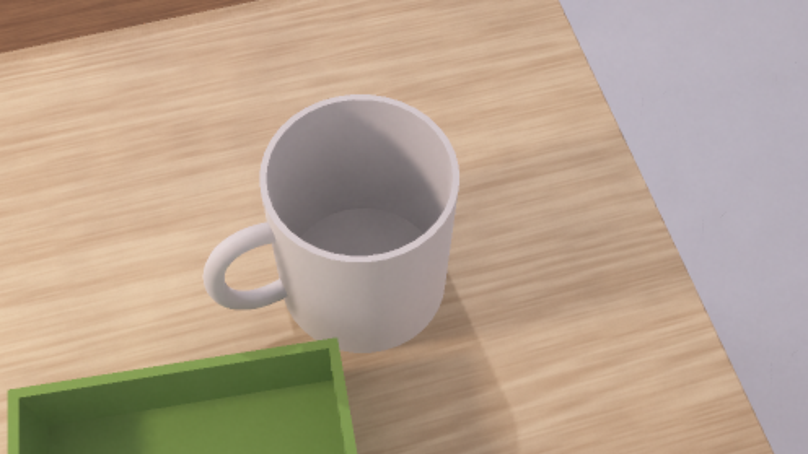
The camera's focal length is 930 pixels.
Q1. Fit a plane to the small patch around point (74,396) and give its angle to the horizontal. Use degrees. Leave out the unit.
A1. 88

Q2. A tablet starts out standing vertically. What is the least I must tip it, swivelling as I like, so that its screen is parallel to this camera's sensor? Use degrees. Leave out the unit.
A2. 59

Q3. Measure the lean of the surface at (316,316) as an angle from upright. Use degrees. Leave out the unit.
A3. 0

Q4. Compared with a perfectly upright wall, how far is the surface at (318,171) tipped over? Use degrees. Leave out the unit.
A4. 0

